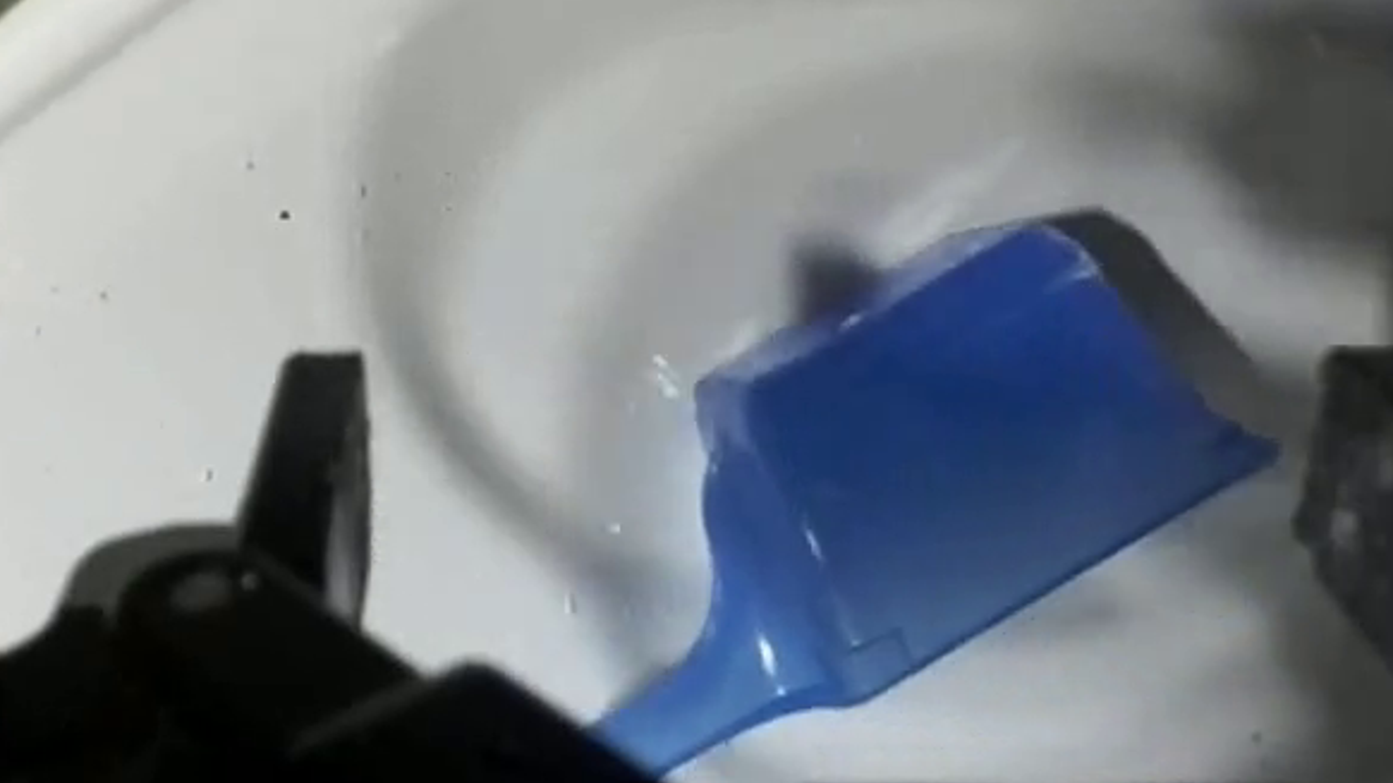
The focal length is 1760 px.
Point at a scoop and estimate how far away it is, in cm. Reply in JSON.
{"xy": [956, 434], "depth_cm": 25.6}
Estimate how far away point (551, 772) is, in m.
0.09
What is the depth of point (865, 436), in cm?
25.7
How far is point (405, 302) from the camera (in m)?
0.29
